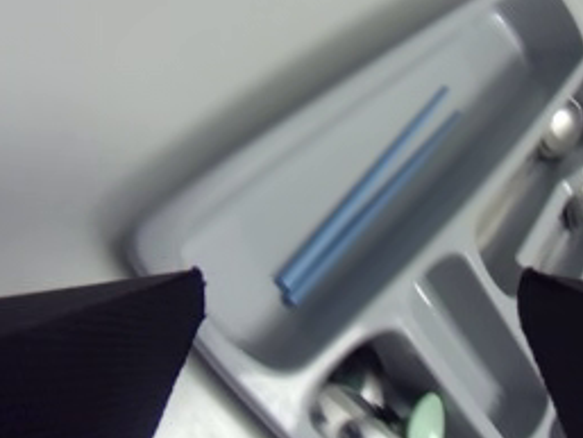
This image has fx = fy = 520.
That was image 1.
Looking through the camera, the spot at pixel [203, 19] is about 24.2 cm away.
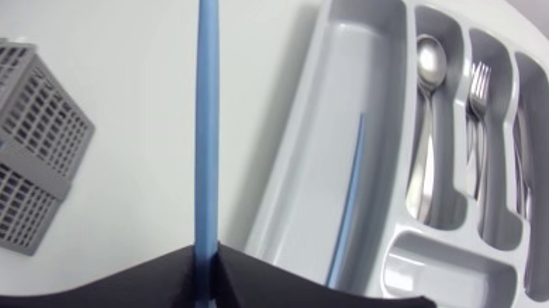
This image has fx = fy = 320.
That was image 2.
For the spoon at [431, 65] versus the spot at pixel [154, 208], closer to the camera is the spot at pixel [154, 208].
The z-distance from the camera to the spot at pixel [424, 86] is 29.5 cm.
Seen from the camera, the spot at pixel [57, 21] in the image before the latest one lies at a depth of 20.4 cm.
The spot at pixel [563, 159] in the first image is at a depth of 35.4 cm.
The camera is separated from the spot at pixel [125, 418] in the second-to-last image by 7.9 cm.
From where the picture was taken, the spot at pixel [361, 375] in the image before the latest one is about 23.0 cm away.
